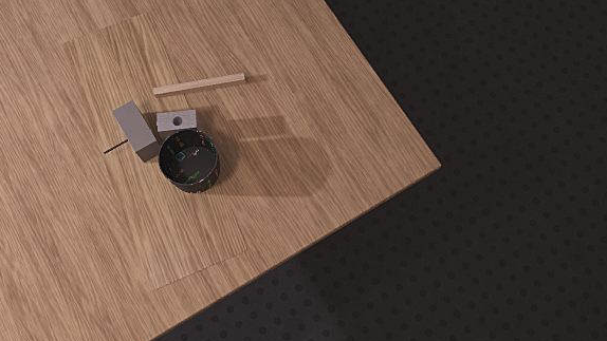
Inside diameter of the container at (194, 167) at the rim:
11.3 centimetres
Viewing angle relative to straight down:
18°
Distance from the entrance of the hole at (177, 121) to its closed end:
2.5 centimetres
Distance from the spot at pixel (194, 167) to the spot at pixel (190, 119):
10.4 centimetres
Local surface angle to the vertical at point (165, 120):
90°
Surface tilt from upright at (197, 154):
90°
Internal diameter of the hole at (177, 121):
2.0 centimetres
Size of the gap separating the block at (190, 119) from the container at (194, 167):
0.7 centimetres
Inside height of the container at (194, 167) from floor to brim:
8.1 centimetres
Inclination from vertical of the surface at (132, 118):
90°
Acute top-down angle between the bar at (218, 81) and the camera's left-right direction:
11°
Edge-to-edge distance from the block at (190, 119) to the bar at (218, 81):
6.9 centimetres
